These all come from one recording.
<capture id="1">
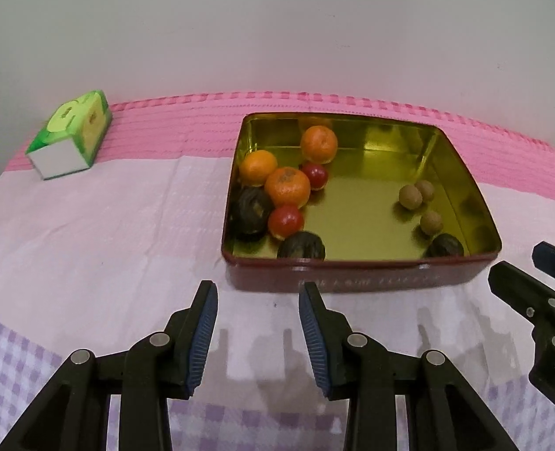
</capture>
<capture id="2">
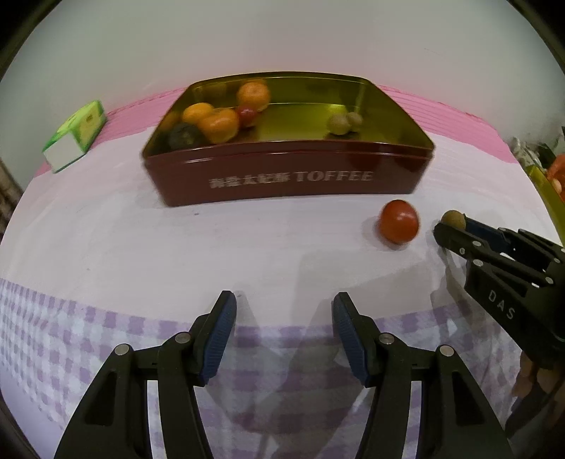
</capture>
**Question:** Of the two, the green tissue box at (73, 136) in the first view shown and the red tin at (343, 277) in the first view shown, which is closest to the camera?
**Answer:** The red tin

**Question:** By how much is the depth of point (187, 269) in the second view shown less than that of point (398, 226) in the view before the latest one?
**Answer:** 4.4 inches

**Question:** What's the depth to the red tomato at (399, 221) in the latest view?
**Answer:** Roughly 5.1 inches

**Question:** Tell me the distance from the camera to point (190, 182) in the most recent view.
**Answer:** Roughly 5.7 inches

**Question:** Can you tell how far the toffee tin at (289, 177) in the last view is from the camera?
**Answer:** Roughly 5.9 inches

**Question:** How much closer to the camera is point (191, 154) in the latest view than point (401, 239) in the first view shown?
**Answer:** 4.5 inches

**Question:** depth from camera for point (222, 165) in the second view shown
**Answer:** Roughly 5.3 inches

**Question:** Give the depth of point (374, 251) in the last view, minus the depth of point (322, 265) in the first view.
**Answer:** -1.1 inches

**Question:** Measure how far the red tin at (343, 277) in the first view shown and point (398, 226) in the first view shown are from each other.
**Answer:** Roughly 4.0 inches

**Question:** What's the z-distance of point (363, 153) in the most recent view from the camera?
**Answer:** Roughly 5.3 inches

